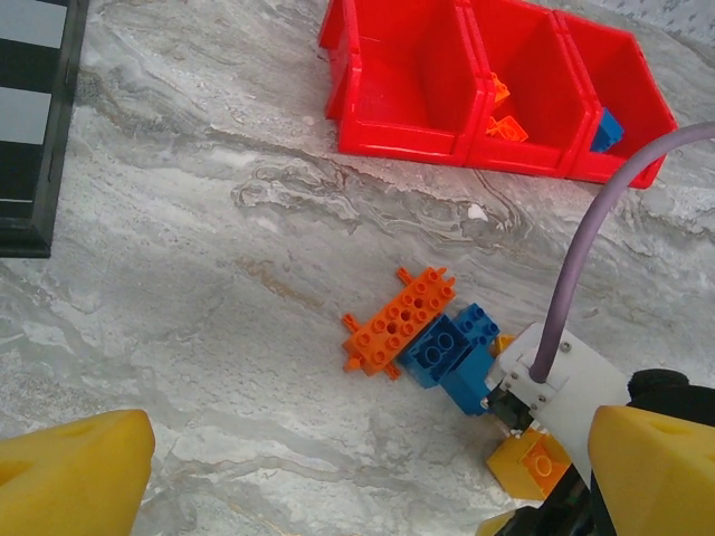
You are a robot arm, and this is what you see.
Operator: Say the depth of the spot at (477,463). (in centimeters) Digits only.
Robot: 32.5
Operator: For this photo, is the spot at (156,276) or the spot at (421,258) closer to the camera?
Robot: spot at (156,276)
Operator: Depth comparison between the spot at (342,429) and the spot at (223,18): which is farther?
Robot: spot at (223,18)
